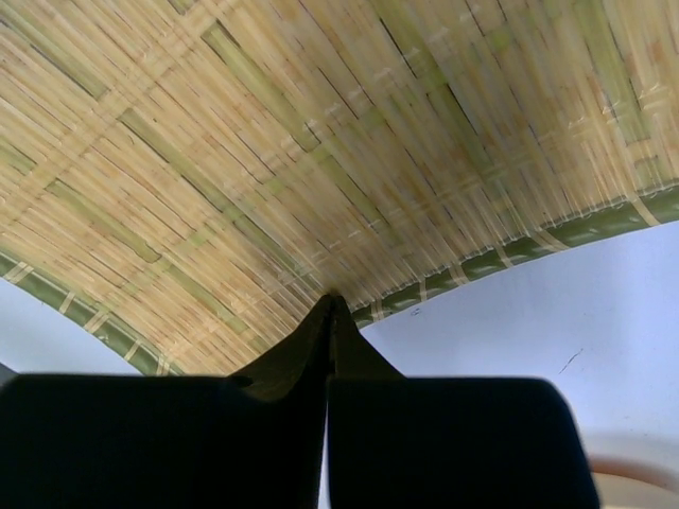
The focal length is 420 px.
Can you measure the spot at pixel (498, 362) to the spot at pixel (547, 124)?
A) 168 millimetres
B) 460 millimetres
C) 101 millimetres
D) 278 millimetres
C
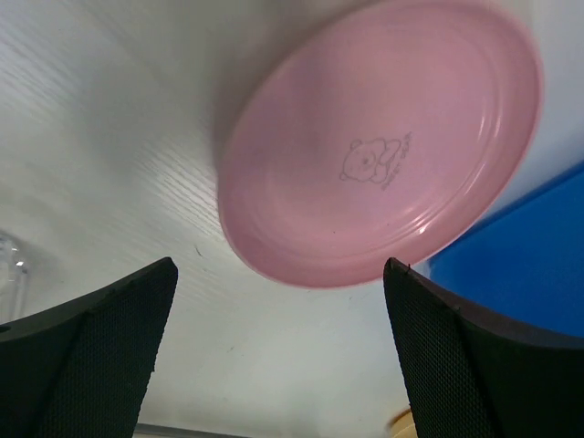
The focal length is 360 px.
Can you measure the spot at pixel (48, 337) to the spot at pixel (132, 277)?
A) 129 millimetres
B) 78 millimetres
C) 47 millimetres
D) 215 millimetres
C
